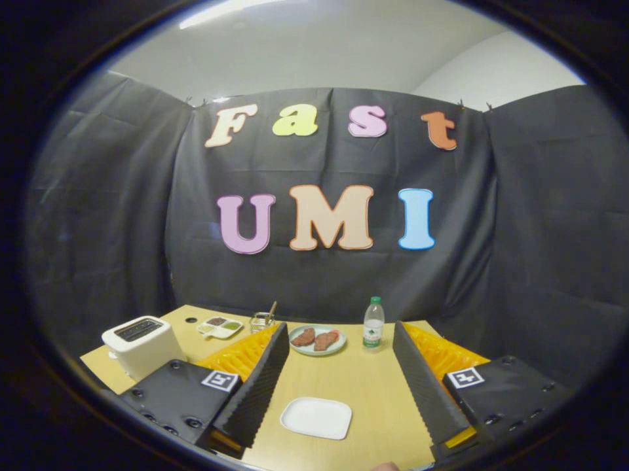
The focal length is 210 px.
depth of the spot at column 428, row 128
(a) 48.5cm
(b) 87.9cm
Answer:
b
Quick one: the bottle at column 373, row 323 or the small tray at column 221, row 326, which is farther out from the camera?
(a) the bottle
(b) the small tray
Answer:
b
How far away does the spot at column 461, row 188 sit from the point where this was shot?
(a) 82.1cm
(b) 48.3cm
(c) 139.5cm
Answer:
a
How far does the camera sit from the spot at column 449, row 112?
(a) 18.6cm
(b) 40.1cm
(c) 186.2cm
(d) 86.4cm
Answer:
d
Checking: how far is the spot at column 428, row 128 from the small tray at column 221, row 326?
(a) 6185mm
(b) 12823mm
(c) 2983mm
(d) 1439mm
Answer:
d
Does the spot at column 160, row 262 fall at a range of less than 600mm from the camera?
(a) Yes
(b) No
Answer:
b
